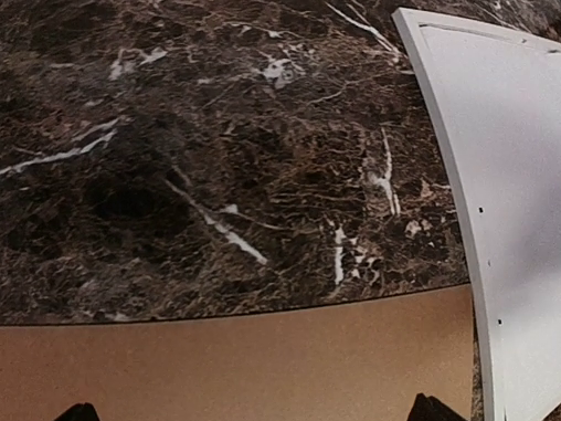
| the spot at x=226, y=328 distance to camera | 23 cm. |
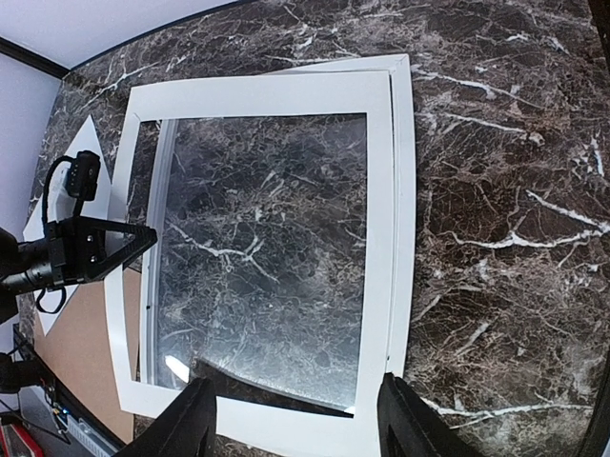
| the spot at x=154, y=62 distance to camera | 48 cm. |
